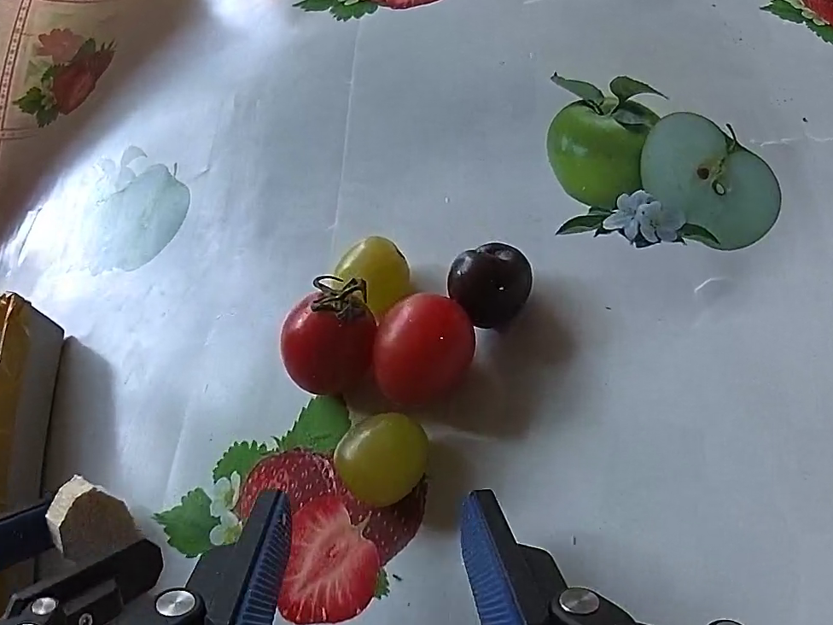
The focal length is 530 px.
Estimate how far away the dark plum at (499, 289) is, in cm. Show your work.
Real size ≈ 2.4 cm
Endpoints: (465, 250), (519, 313)
Size in pixels = sqrt((519 - 465)^2 + (313 - 250)^2) = 83 px
Depth = focal length * real size / size in pixels = 530 * 2.4 / 83 = 15.3 cm
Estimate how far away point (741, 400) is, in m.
0.124
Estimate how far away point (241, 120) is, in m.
0.233
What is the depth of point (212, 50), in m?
0.258
